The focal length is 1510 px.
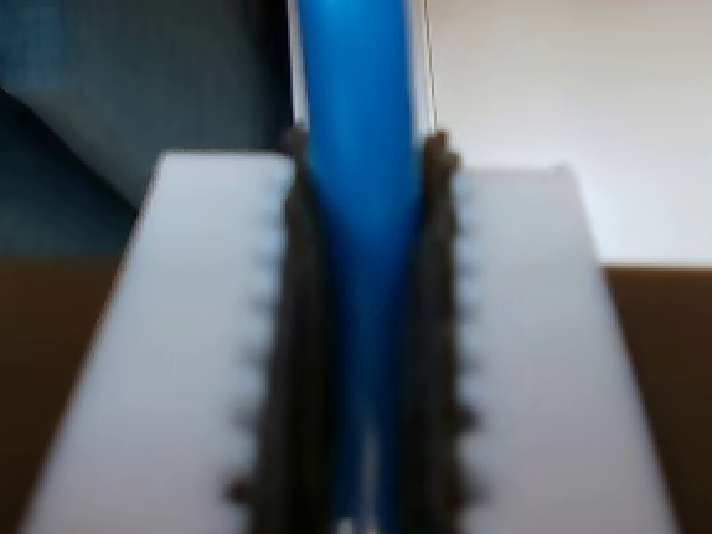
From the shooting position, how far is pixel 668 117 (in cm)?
183.2

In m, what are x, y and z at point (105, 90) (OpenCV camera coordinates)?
(-0.197, -0.139, 1.193)

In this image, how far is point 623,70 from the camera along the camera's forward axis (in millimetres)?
1858

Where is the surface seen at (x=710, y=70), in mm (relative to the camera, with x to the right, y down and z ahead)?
(435, -240, 1832)

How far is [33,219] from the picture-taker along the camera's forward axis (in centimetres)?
118.8

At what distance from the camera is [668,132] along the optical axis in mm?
1828

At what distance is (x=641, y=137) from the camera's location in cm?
183.4

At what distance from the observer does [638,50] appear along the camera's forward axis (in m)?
1.859

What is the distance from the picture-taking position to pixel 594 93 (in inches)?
73.24

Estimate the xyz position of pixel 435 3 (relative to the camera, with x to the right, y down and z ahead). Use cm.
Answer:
(10.2, -34.0, 193.6)

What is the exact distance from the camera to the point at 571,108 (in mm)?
1863

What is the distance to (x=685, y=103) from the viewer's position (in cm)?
183.2
